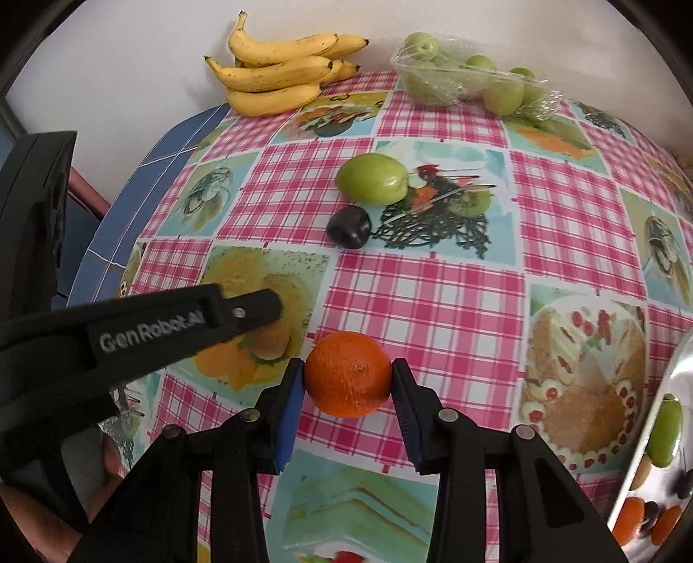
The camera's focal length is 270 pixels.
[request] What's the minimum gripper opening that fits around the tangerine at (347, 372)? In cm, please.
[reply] 3.8 cm.
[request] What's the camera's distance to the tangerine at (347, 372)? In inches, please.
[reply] 4.1 in.
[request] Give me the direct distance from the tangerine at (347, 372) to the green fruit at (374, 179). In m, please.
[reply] 0.120 m.
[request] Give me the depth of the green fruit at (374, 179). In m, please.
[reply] 0.158 m.
